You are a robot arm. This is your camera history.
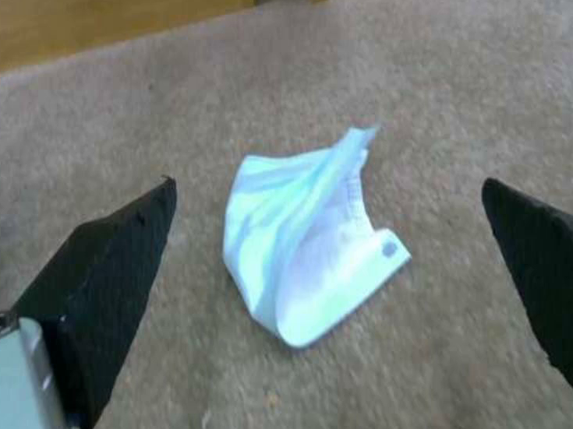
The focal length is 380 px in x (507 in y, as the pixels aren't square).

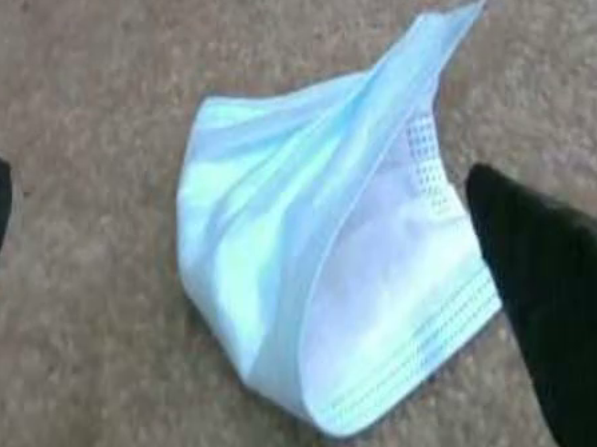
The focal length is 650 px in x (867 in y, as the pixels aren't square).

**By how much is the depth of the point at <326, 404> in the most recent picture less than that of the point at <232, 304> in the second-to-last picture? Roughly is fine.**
4 cm

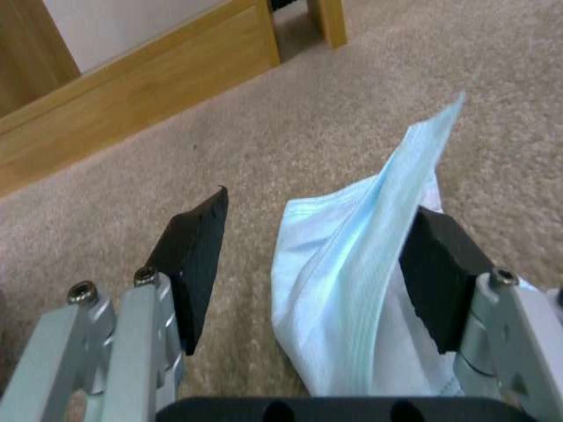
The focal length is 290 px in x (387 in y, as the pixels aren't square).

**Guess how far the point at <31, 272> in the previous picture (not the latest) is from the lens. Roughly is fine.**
22 cm

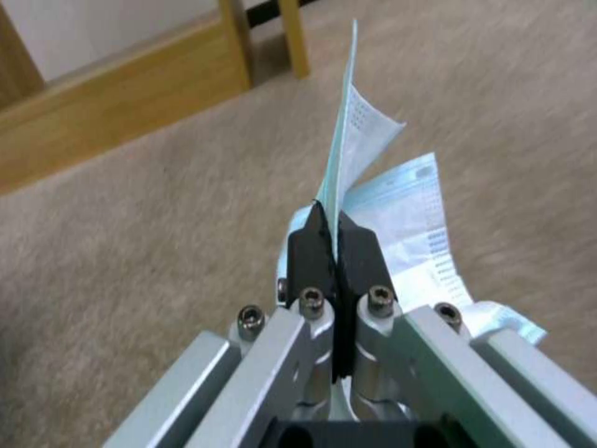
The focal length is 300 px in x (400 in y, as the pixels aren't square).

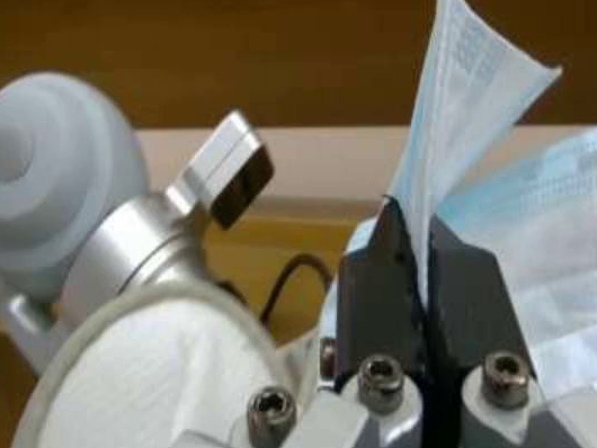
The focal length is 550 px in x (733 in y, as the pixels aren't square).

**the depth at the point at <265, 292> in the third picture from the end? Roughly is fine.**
15 cm

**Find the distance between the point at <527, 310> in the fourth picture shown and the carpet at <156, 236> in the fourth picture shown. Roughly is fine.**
29 cm

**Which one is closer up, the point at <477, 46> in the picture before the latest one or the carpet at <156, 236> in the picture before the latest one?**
the carpet at <156, 236> in the picture before the latest one

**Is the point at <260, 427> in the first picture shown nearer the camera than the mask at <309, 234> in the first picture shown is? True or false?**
true

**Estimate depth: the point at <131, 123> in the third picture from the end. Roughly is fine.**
50 cm

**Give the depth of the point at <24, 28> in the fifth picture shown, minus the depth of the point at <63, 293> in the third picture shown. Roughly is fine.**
70 cm

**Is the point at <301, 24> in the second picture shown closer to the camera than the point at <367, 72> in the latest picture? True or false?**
true

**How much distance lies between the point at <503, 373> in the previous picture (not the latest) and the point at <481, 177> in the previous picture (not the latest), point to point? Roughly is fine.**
17 cm

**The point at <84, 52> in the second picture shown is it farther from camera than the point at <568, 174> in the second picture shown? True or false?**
true

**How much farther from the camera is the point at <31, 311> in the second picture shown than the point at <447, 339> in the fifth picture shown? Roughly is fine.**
11 cm

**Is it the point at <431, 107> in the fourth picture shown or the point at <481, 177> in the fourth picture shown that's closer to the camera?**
the point at <481, 177> in the fourth picture shown

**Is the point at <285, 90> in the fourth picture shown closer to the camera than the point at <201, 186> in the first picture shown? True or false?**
false

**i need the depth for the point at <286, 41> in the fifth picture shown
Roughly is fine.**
76 cm

